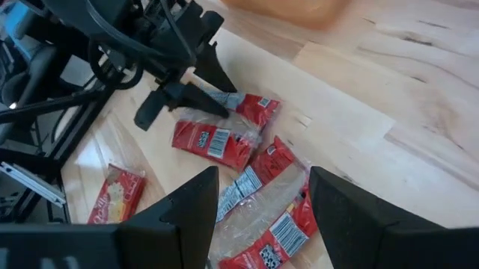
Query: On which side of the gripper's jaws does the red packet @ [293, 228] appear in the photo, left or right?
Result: right
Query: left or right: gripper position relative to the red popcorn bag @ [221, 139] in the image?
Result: right
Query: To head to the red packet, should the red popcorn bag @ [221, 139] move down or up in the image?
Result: down
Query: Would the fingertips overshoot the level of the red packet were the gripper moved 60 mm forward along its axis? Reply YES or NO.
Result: NO
